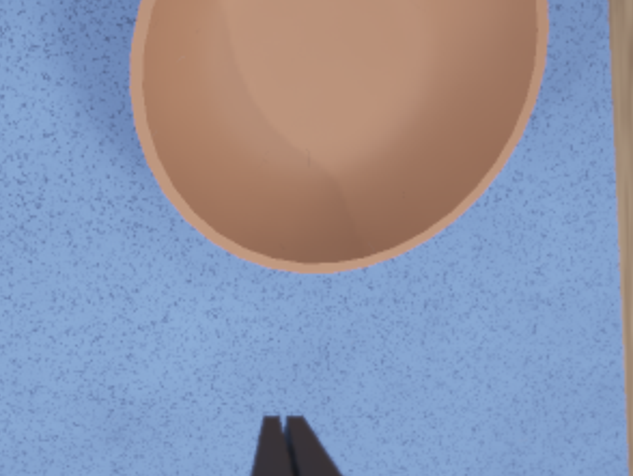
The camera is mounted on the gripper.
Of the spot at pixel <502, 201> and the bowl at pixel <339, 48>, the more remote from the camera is the spot at pixel <502, 201>.
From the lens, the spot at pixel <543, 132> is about twenty-five centimetres away.
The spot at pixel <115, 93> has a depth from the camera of twenty centimetres.
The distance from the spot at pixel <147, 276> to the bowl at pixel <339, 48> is eight centimetres.
